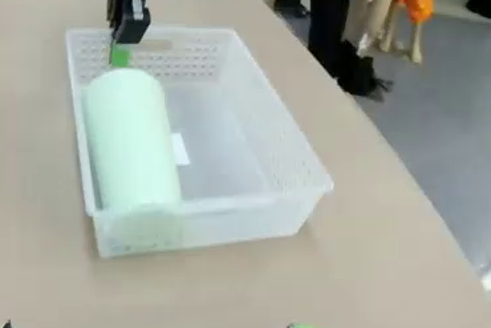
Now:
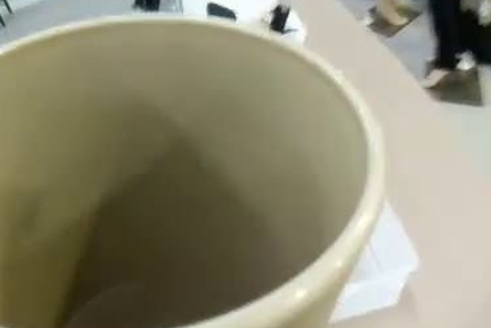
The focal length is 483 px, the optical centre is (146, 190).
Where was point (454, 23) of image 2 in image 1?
[333, 48]
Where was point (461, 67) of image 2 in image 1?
hidden
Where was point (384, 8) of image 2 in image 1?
hidden
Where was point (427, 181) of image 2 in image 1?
[323, 139]
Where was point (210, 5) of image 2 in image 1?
out of view
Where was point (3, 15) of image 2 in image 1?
out of view
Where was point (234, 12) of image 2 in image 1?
out of view
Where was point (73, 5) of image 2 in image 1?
out of view
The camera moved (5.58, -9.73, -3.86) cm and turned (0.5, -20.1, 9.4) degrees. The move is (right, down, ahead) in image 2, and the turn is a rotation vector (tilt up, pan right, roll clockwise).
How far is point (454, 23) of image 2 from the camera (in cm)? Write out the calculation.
Match in image 1: (333, 48)
Lens distortion: too large to triangulate
Depth: about 160.3 cm
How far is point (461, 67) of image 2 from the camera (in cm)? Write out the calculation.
Match in image 1: hidden, so can't triangulate
Depth: about 175.1 cm
